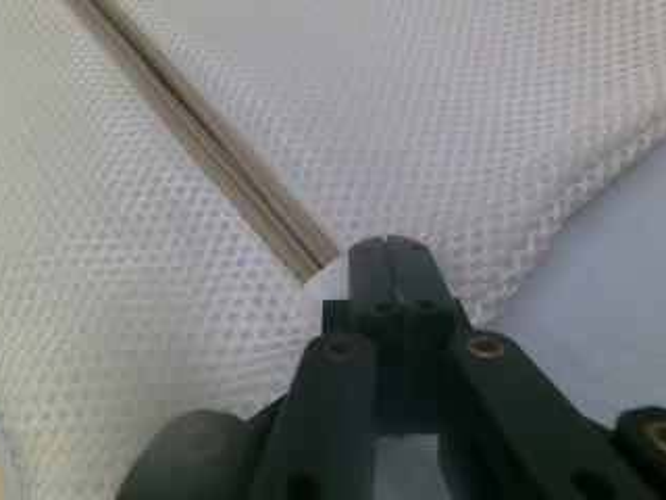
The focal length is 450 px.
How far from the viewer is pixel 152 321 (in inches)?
3.86

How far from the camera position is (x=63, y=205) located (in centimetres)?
12.7

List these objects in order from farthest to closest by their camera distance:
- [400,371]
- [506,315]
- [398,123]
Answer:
1. [398,123]
2. [506,315]
3. [400,371]

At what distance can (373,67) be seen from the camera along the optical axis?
0.17 metres

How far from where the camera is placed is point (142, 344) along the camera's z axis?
0.312 feet

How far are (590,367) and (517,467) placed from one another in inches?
3.34

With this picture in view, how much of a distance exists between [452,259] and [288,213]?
44mm

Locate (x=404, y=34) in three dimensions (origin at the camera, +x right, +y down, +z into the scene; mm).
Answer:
(29, -86, 179)

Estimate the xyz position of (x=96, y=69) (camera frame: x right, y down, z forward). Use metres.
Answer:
(-0.090, -0.069, 0.173)

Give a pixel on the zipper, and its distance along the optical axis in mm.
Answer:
[306, 259], 108 mm

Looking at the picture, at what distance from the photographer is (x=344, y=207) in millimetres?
115

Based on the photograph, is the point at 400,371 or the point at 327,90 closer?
the point at 400,371

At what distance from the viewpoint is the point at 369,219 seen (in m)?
0.11

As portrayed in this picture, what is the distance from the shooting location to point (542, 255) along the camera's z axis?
0.360ft

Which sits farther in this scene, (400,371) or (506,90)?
(506,90)

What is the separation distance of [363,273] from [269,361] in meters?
0.03

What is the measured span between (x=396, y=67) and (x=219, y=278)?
10.8 cm

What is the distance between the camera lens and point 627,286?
0.13 metres

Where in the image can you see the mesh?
(485, 126)
